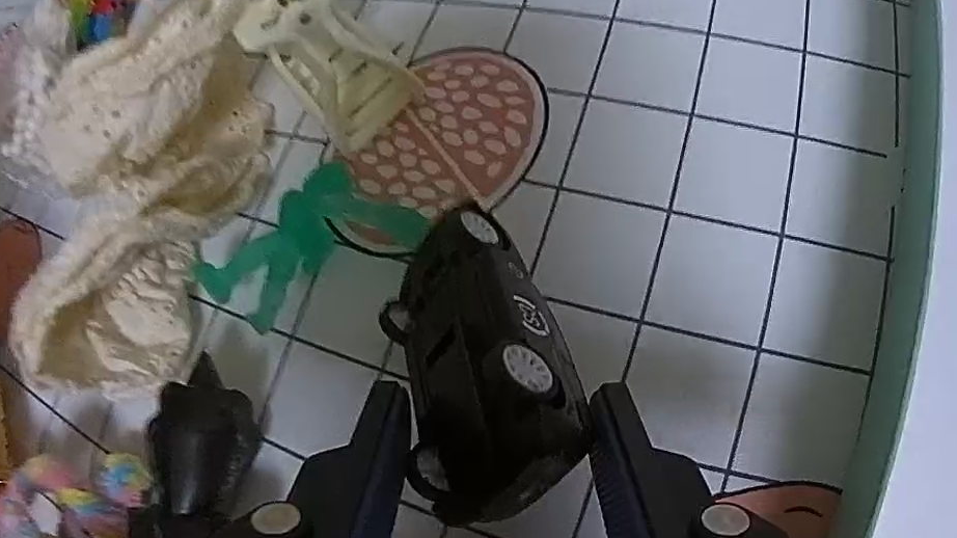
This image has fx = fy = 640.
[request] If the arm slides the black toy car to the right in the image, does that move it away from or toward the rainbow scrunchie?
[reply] away from
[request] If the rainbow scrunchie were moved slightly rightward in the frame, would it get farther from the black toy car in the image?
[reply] no
